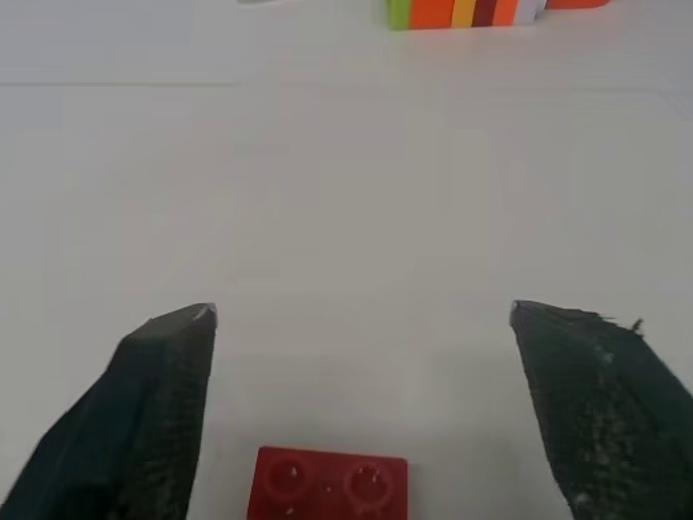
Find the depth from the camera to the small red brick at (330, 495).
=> ~110 mm
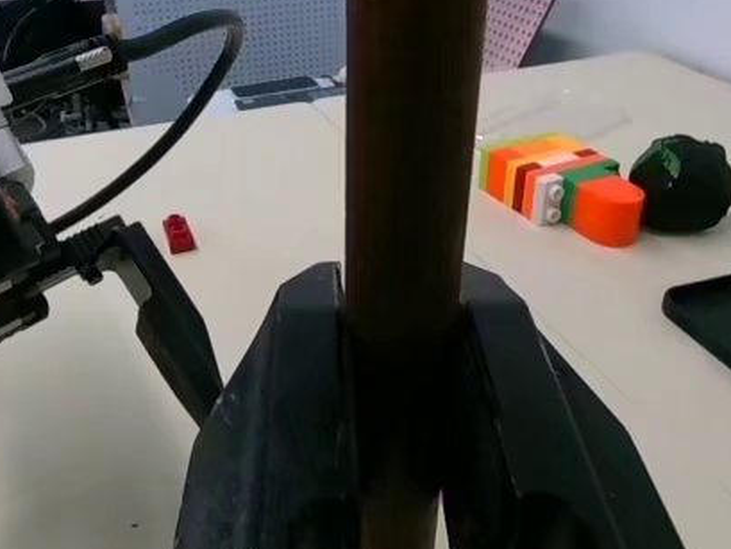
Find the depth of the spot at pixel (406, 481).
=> ~82 mm
